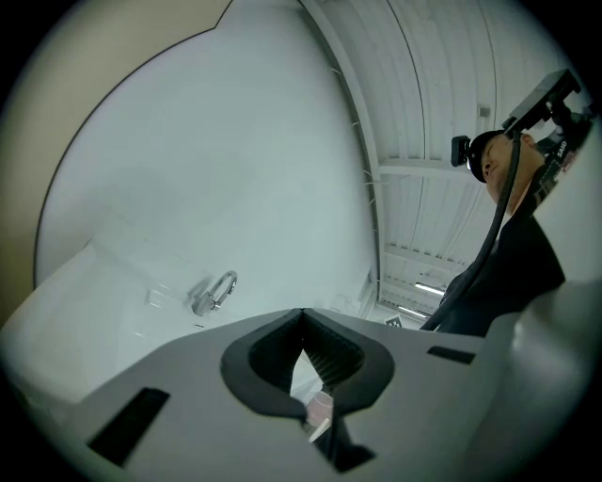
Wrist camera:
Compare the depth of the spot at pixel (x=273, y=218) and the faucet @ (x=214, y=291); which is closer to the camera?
The faucet @ (x=214, y=291).

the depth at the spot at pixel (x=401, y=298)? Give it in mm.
Approximately 4753 mm.

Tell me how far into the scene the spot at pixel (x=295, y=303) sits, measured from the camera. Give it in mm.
Approximately 1169 mm.

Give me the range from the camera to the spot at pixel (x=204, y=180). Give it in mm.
Approximately 502 mm.

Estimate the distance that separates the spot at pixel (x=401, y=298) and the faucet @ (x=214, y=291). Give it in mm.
Approximately 6316 mm.

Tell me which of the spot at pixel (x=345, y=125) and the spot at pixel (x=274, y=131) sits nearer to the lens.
The spot at pixel (x=274, y=131).

